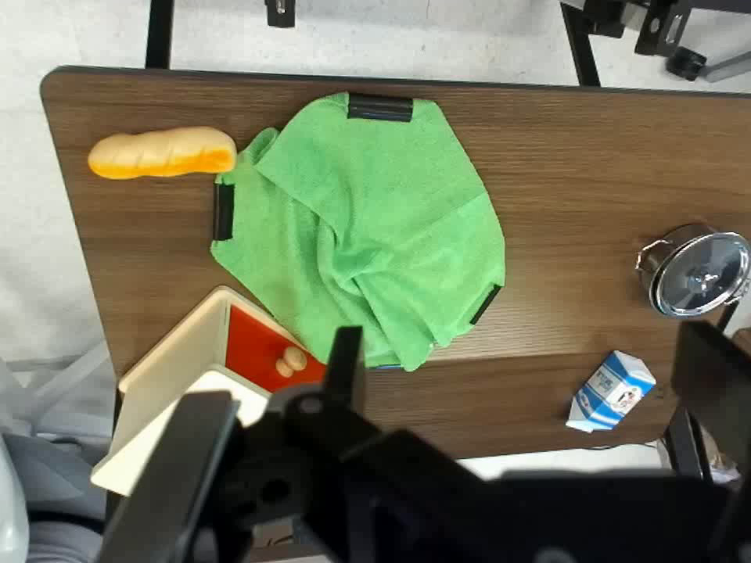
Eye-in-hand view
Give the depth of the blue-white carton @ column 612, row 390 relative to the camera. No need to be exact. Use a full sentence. The range from the camera to the blue-white carton @ column 612, row 390 is 65cm.
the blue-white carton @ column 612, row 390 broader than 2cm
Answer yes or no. Yes.
